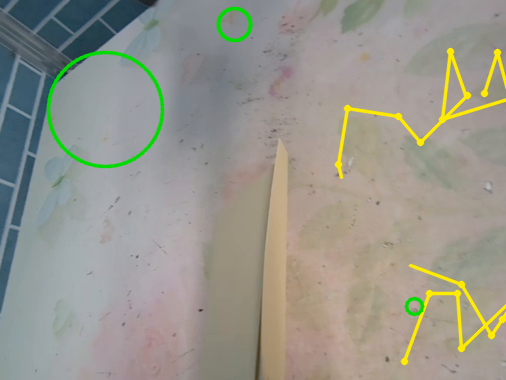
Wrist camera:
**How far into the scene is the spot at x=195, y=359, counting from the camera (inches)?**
8.4 inches

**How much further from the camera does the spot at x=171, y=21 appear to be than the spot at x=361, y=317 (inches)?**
9.8 inches

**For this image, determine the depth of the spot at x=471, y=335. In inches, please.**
5.3 inches

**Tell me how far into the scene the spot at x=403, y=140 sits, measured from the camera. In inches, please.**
7.6 inches

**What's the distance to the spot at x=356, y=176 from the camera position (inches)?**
7.9 inches

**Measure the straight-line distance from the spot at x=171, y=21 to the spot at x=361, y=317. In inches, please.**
16.0 inches

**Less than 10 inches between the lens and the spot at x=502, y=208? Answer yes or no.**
yes

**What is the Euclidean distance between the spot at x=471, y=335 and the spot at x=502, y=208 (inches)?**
2.5 inches

